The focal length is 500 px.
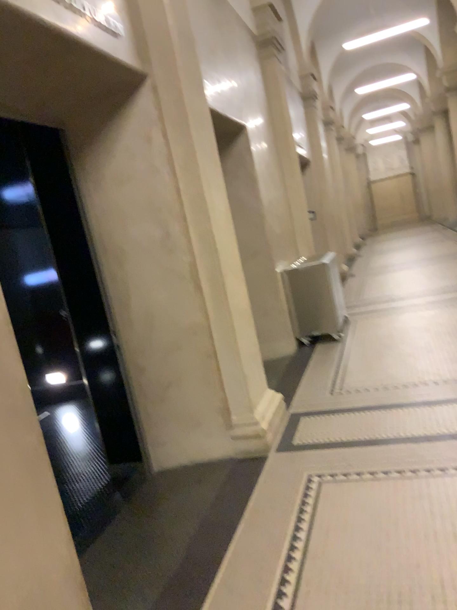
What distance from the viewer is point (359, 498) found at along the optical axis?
2828 millimetres

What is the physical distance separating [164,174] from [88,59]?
0.90 metres

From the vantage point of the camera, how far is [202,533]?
281 centimetres

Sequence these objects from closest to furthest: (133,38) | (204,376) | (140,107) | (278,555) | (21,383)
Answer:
1. (21,383)
2. (278,555)
3. (133,38)
4. (140,107)
5. (204,376)

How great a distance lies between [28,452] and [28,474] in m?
0.07

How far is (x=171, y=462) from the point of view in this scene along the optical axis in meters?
3.75

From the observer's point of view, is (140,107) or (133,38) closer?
(133,38)

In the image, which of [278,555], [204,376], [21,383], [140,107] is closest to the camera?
[21,383]

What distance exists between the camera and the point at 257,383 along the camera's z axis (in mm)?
3875

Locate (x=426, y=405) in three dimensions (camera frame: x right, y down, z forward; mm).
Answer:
(1535, 824, 3898)

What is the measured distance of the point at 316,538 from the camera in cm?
256

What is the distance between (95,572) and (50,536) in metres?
1.03

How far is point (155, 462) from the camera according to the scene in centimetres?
376

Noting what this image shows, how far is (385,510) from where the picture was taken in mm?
2666

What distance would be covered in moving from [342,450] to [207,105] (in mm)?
3179

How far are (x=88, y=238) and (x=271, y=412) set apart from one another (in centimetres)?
188

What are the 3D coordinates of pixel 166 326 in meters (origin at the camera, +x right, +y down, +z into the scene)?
(-0.43, 0.20, 3.61)

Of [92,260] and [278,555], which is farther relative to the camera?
[92,260]

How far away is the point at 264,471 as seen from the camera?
3.37m

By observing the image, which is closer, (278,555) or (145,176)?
(278,555)

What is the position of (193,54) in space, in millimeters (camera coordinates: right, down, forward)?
(-256, -1802, 3738)

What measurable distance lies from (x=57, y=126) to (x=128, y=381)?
1.80 m

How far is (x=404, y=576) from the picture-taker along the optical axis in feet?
7.13
